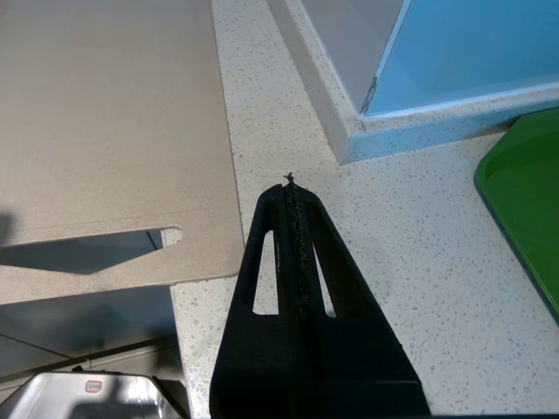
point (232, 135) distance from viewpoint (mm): 377
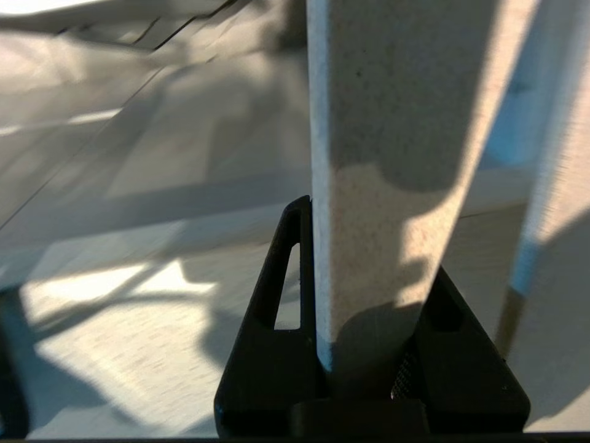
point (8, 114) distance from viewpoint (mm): 686
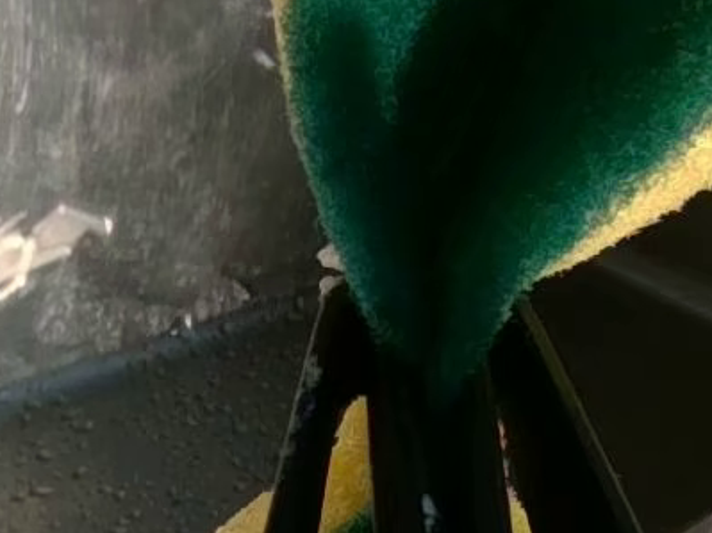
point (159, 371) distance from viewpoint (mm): 462
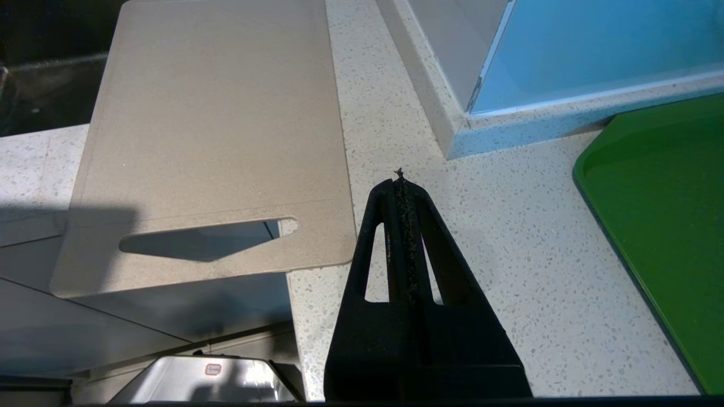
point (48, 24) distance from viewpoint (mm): 664
